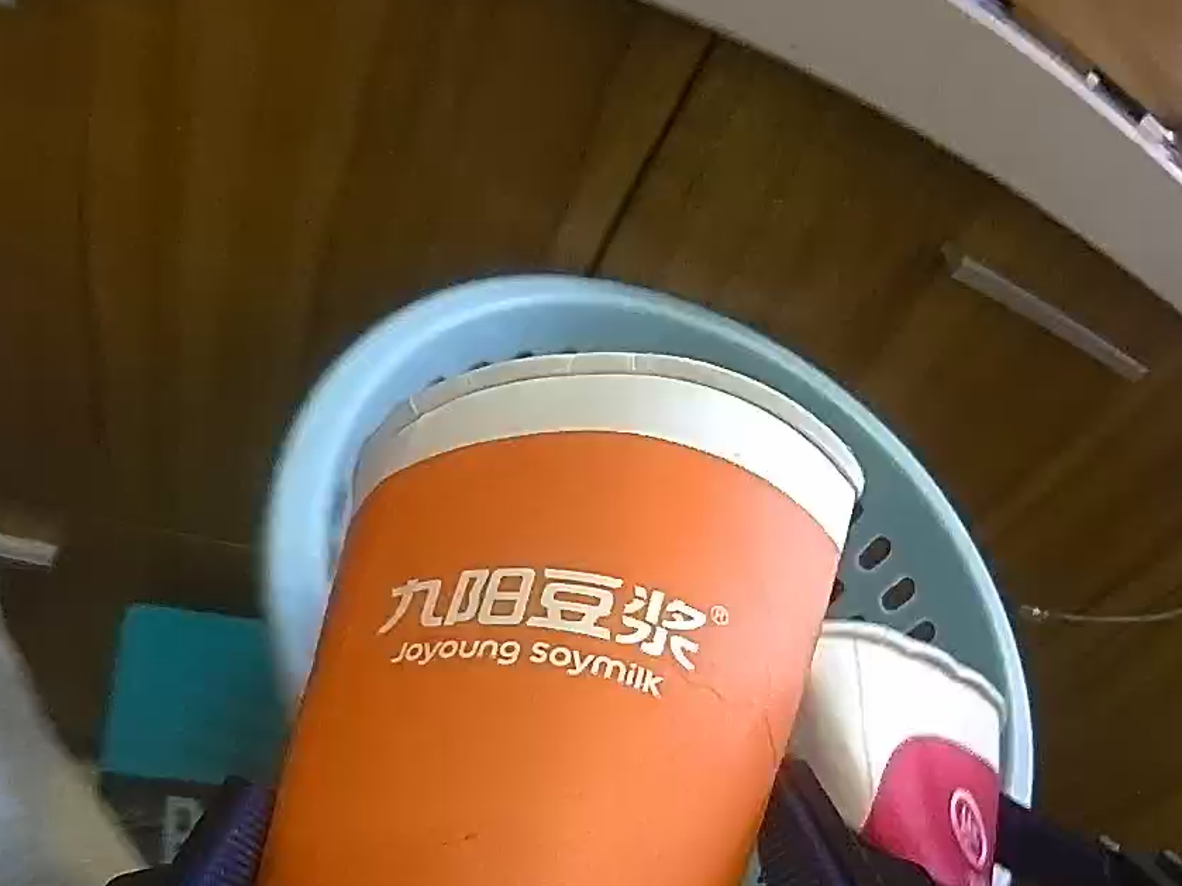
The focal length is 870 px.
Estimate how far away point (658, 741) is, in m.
0.098
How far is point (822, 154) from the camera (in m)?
0.276
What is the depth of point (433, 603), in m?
0.106
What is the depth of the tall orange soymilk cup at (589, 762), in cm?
11.3
